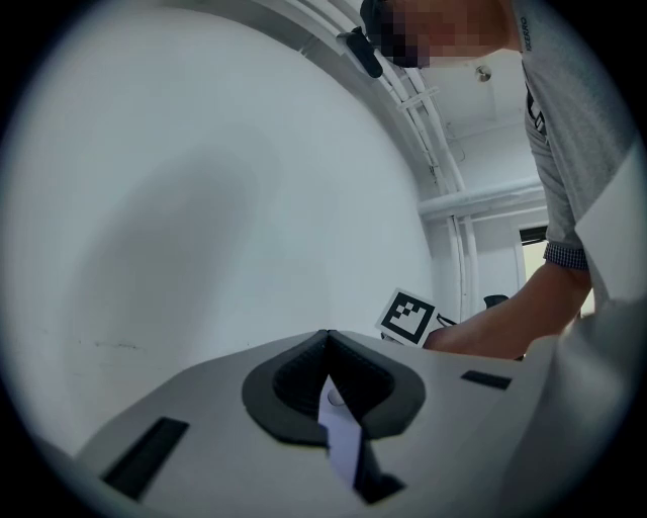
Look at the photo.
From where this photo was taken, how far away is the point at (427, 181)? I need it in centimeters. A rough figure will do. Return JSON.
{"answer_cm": 149}
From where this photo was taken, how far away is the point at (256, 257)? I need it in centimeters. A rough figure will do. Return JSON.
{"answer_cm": 32}
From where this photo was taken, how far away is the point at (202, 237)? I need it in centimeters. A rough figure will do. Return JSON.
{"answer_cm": 24}
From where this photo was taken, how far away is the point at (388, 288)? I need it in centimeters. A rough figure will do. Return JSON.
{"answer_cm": 73}
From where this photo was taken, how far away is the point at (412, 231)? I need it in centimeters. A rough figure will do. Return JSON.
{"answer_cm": 114}
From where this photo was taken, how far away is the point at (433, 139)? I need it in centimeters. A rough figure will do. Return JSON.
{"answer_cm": 112}
